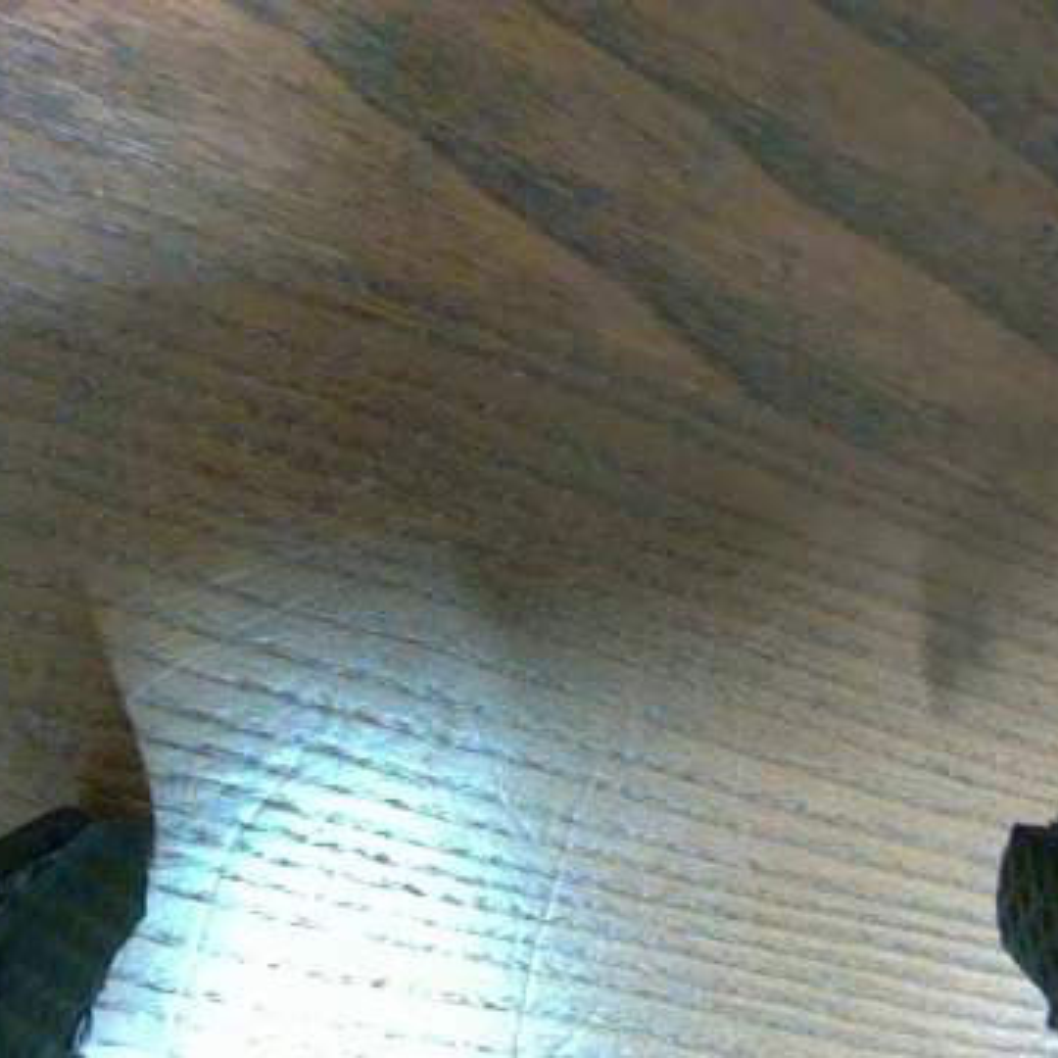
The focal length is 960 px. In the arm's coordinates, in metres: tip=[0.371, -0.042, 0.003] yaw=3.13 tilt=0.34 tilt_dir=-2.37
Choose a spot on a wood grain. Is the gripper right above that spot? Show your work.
Wood grain: pixel (733, 439)
Spot straight below the gripper: (544, 805)
Error right in the image ≈ 0.020 m
Error up in the image ≈ 0.041 m
Image right, in the arm's axes = (cos(yaw), sin(yaw)) = (cos(3.13), sin(3.13)) = (-1.000, 0.012)
Image up, in the arm's axes = (-sin(yaw), cos(yaw)) = (-0.012, -1.000)
Move = error right · image right + error up · image up = 0.020 · (-1.000, 0.012) + 0.041 · (-0.012, -1.000) = (-0.020, -0.041) m
New position = tip + move = (0.371, -0.042) + (-0.020, -0.041) = (0.351, -0.083) m
Distance to move = √((-0.020)² + (-0.041)²) = 0.046 m
Lined up (within 0.02 m)? 0.046 ≥ 0.02, so no
